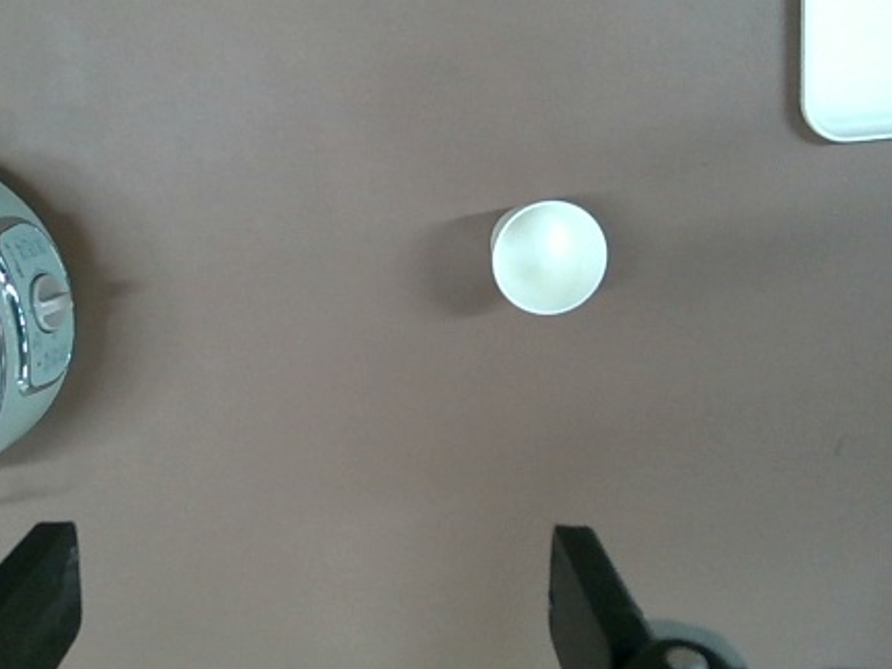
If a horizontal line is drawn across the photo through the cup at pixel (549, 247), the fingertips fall below it.
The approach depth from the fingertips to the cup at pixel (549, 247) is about 38.9 centimeters.
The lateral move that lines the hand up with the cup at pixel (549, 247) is 13.6 centimeters to the right.
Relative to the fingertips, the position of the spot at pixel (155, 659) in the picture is lower.
